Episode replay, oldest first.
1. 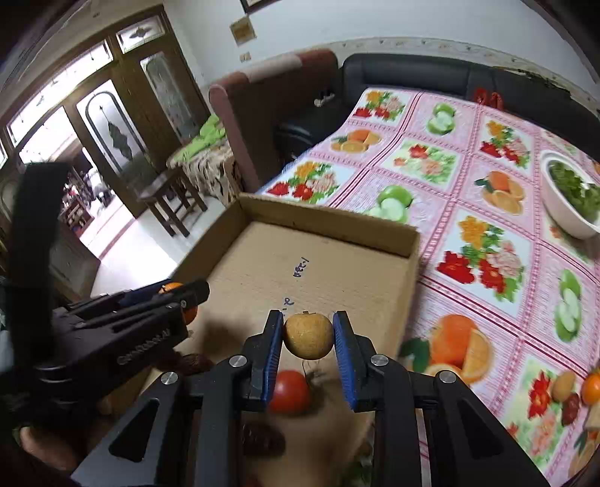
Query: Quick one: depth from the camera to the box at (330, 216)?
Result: 21.2 cm
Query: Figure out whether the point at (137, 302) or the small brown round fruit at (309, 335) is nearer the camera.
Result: The small brown round fruit at (309, 335)
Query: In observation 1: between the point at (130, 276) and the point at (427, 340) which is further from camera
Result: The point at (130, 276)
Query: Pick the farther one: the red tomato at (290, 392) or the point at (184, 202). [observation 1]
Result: The point at (184, 202)
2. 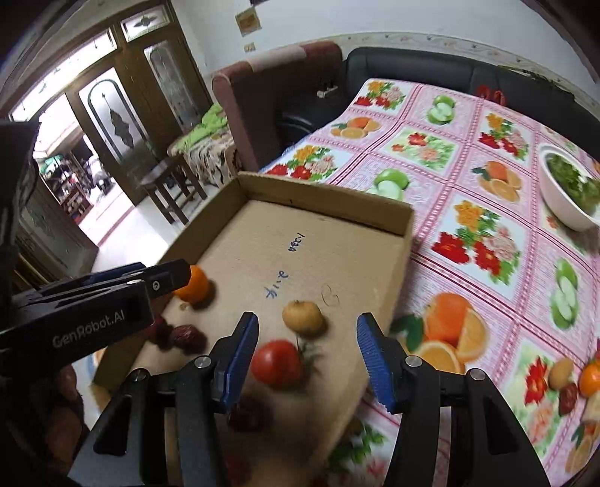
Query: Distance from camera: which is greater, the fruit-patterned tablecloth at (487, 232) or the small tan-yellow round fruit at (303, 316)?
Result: The fruit-patterned tablecloth
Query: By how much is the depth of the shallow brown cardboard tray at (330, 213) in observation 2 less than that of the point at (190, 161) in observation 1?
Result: 149.3 cm
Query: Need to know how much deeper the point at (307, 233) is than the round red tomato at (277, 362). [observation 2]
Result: 9.3 cm
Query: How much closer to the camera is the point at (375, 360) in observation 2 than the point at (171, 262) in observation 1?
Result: 148.5 cm
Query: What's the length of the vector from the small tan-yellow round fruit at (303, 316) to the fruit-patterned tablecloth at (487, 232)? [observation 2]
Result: 20.2 cm
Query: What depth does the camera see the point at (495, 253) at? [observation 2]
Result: 16.9 cm
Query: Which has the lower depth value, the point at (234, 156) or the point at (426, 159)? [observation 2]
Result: The point at (426, 159)
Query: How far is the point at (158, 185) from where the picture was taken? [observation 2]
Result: 138.5 cm
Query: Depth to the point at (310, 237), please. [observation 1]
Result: 24.0 cm
